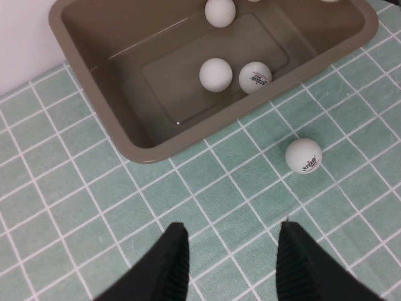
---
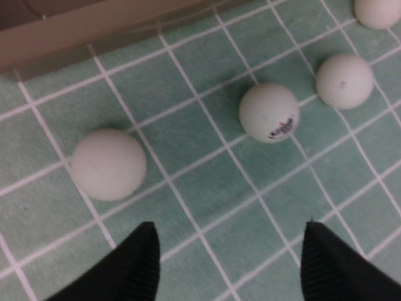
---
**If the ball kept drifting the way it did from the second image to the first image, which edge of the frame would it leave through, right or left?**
Right.

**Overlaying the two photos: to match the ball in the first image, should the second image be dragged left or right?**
Right.

